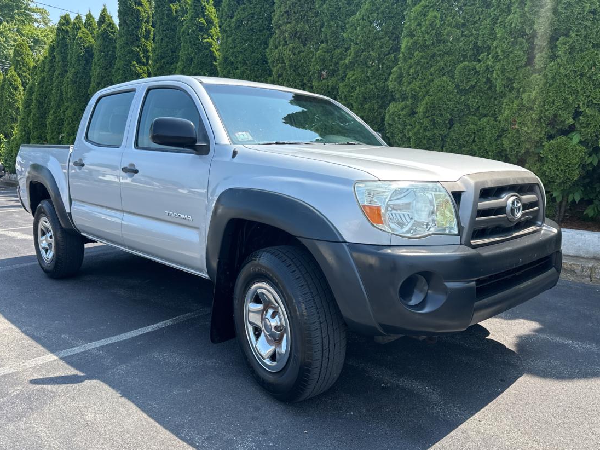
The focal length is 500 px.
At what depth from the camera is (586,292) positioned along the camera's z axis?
4.93 m

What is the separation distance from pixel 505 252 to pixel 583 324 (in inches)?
78.8

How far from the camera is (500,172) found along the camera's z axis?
2862 millimetres

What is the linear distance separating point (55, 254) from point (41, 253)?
47 cm

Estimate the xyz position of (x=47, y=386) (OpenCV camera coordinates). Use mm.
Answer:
(-1494, 956, 3008)

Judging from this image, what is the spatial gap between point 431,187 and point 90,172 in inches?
129

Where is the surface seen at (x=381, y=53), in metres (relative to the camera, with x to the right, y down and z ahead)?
(1.28, -2.69, 7.82)

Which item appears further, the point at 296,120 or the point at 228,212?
the point at 296,120

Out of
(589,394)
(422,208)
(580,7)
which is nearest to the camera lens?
(422,208)

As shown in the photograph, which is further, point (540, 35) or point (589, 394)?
point (540, 35)

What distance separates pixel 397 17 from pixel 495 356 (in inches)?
234

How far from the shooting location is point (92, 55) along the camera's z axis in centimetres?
1561

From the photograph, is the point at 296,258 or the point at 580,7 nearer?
the point at 296,258

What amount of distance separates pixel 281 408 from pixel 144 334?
1544 millimetres

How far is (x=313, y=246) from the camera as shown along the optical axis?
8.36 feet

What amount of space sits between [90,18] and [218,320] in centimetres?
1591

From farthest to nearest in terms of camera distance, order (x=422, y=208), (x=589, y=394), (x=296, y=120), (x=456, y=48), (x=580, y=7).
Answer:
(x=456, y=48), (x=580, y=7), (x=296, y=120), (x=589, y=394), (x=422, y=208)

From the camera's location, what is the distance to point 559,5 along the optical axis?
582 cm

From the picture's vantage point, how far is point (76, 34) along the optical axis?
52.9 ft

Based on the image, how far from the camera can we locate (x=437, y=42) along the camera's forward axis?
22.8 feet

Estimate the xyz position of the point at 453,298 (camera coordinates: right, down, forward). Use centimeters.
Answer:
(73, 35, 237)

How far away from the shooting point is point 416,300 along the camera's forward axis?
94.6 inches

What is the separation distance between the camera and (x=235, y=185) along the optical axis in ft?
9.93
